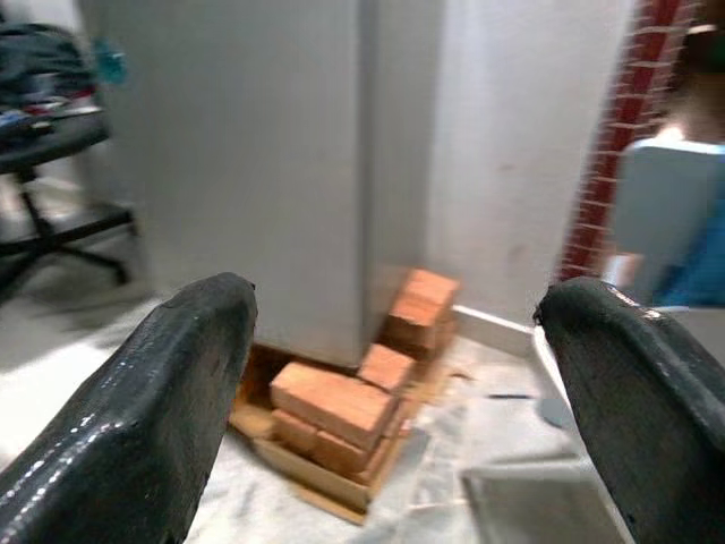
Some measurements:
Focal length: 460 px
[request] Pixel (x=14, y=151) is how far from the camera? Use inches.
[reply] Roughly 43.3 in.
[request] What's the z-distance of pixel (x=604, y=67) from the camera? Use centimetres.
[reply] 81.9 cm from the camera.
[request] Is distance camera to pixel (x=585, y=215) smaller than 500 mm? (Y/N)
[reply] N
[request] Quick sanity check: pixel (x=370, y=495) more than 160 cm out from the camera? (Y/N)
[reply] N
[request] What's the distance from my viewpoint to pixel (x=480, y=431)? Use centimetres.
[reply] Approximately 99.9 cm.
